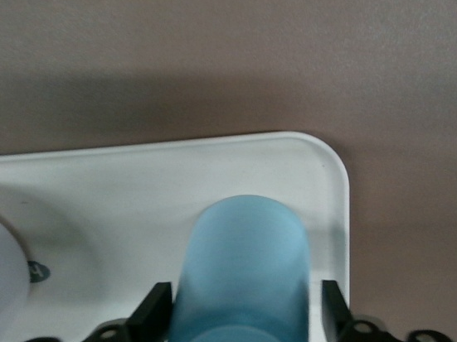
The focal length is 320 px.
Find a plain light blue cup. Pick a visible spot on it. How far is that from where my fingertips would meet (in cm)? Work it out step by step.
Where the fingertips would meet: pixel (247, 293), depth ≈ 16.4 cm
Plain light blue cup: pixel (240, 316), depth ≈ 11.3 cm
Forward = object depth - fingertip depth = 11.3 - 16.4 = -5.1 cm
Right of the fingertips ≈ 0.1 cm
Down from the fingertips ≈ -1.1 cm
Total distance = sqrt(forward^2 + right^2 + down^2) = sqrt((-5.1)^2 + 0.1^2 + (-1.1)^2) = 5.2 cm
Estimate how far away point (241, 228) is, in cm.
16.7
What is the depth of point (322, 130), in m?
0.18
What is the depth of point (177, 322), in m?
0.13
